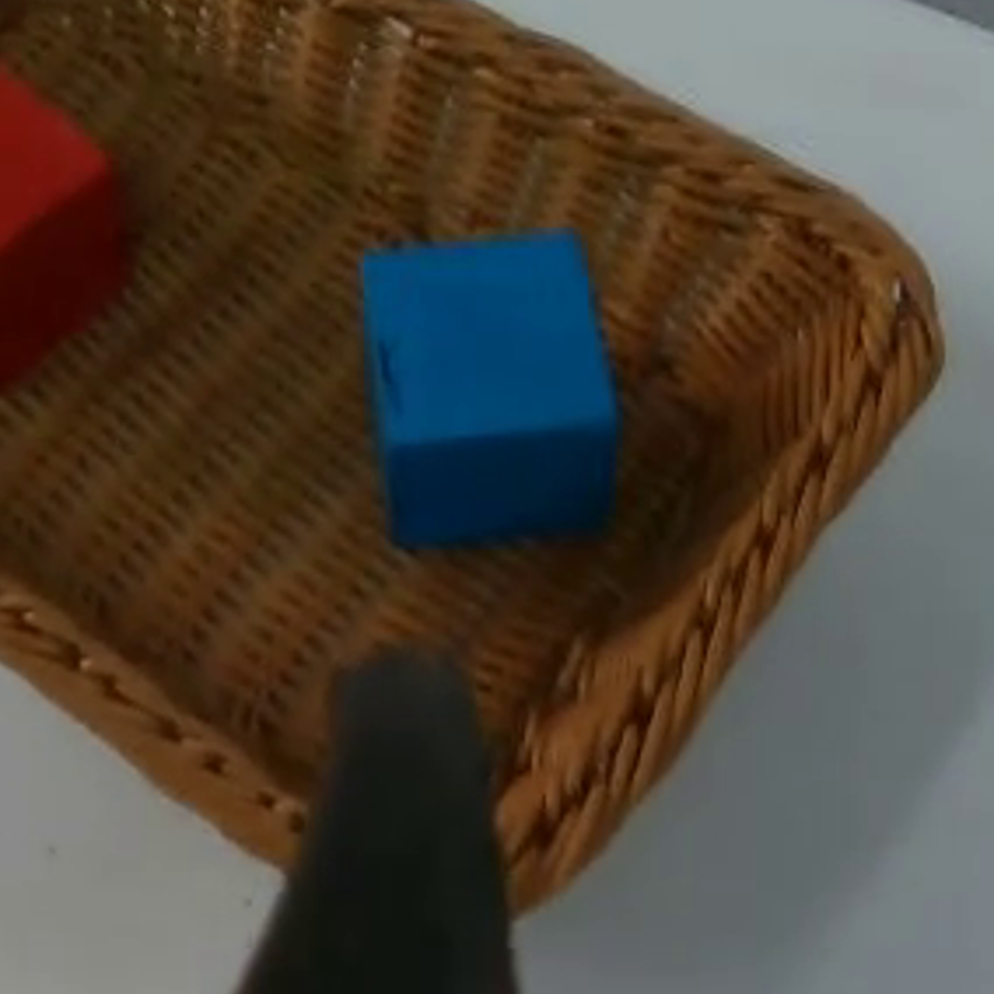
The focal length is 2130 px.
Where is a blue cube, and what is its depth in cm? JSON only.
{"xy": [484, 386], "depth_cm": 45.4}
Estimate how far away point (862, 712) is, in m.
0.474
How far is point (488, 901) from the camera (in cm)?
9.0
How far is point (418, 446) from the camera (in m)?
0.451
